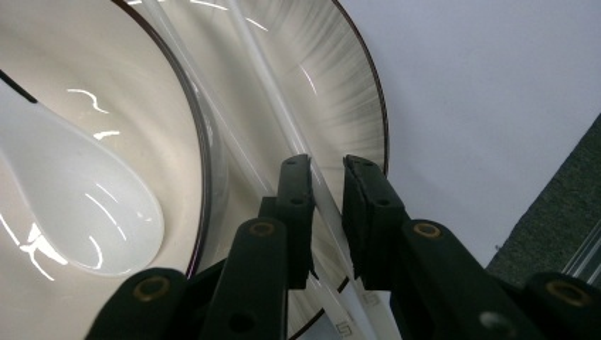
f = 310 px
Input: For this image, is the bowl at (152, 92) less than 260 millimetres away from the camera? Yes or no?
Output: Yes
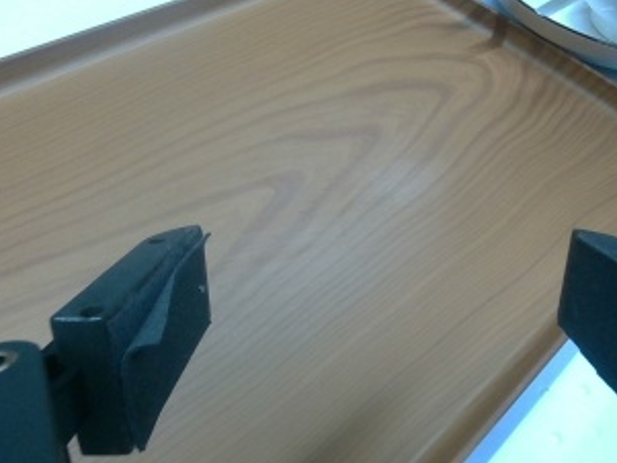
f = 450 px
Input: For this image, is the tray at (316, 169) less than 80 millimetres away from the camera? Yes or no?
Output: No
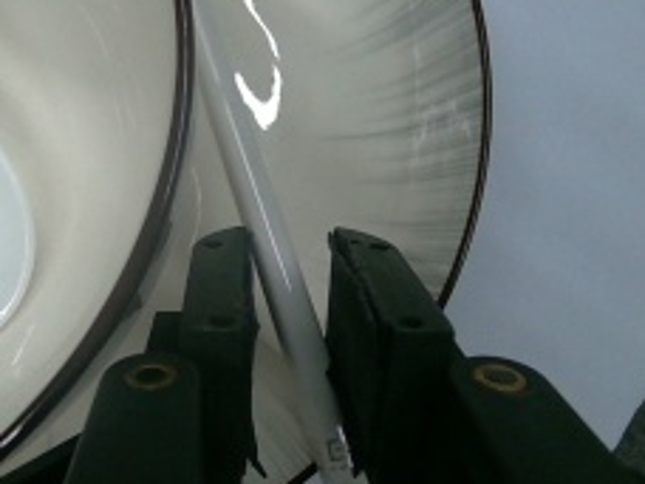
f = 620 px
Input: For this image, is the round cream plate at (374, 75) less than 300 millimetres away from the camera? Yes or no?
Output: Yes
